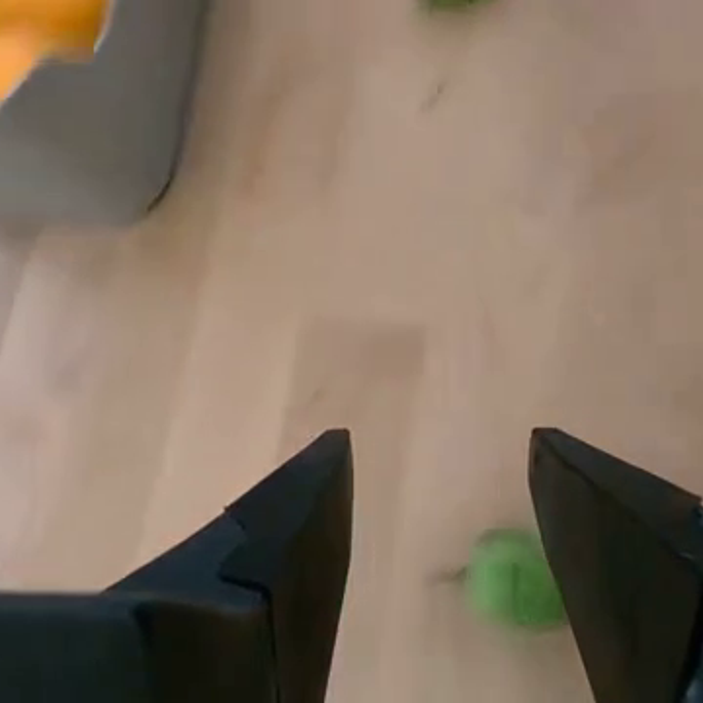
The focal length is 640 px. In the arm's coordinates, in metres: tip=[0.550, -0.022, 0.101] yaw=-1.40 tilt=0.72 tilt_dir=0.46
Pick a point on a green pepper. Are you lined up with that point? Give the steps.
Green pepper: pixel (510, 578)
Where the gripper would land if lowered vertically: (490, 520)
Offset right in the picture ≈ 0.007 m
Offset up in the picture ≈ -0.017 m
Picture right, in the arm's axes = (cos(yaw), sin(yaw)) = (cos(-1.40), sin(-1.40)) = (0.170, -0.985)
Picture up, in the arm's axes = (-sin(yaw), cos(yaw)) = (0.985, 0.170)
Move = offset right × picture right + offset up × picture up = 0.007 × (0.170, -0.985) + (-0.017) × (0.985, 0.170) = (-0.016, -0.010) m
New position = tip + move = (0.550, -0.022) + (-0.016, -0.010) = (0.534, -0.032) m
Distance to move = √((-0.016)² + (-0.010)²) = 0.019 m
Lined up (within 0.02 m)? 0.019 < 0.02, so yes
